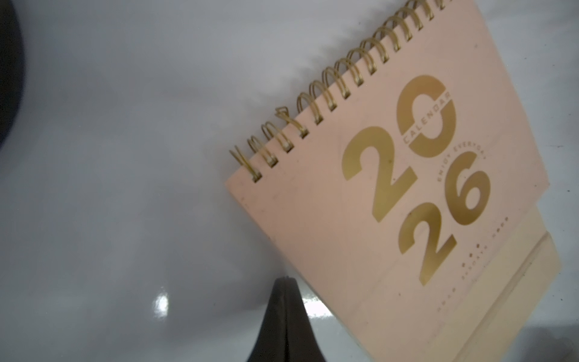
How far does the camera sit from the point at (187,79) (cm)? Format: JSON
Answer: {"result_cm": 8.1}
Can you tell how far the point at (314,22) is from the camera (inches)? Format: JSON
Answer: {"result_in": 3.6}
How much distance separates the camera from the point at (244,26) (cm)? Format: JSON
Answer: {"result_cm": 8.4}
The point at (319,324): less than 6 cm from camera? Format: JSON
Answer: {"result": false}
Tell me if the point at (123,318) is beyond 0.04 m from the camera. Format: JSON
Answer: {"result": true}
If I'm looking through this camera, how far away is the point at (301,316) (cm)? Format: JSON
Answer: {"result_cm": 7.1}
